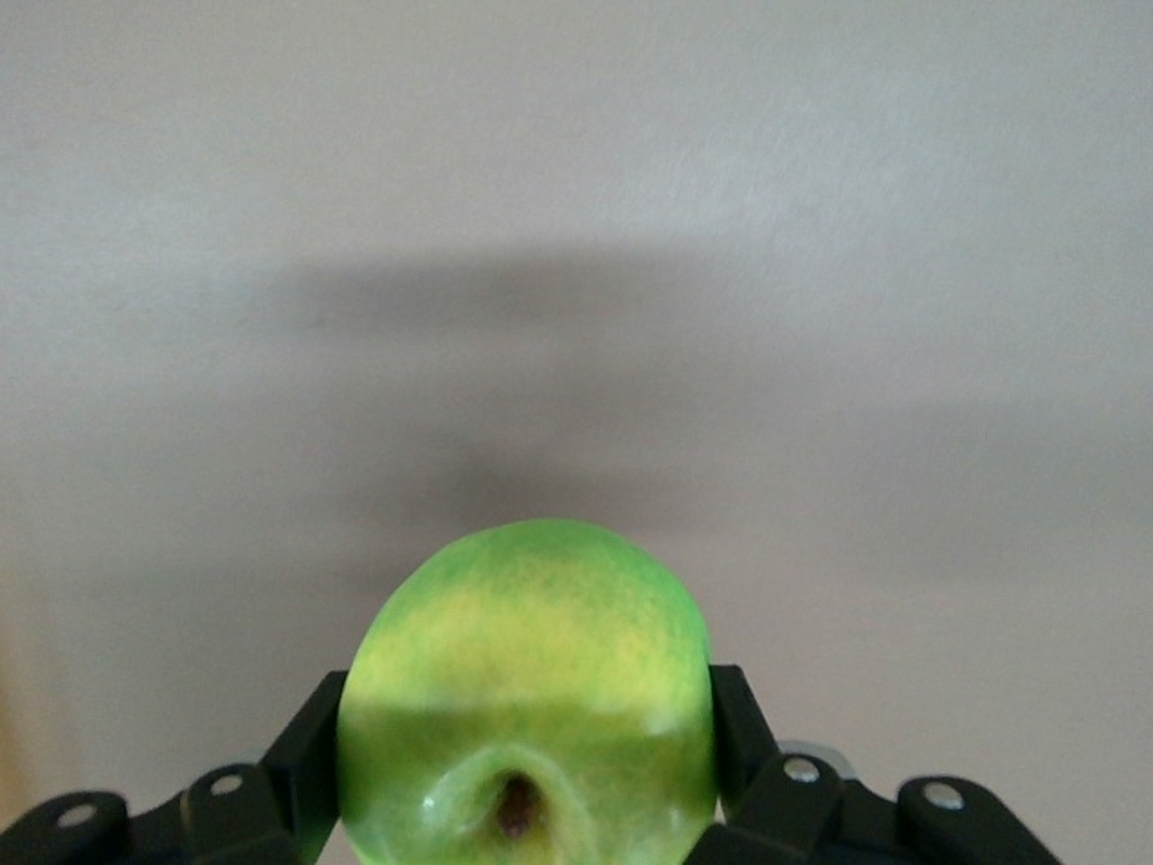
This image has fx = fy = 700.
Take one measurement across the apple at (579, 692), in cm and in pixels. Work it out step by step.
Physical span ≈ 7.1 cm
Endpoints: (343, 692), (710, 692)
Span in the image = 710 − 343 = 367 px
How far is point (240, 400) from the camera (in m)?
0.319
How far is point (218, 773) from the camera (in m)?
0.108
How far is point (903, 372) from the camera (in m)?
0.286
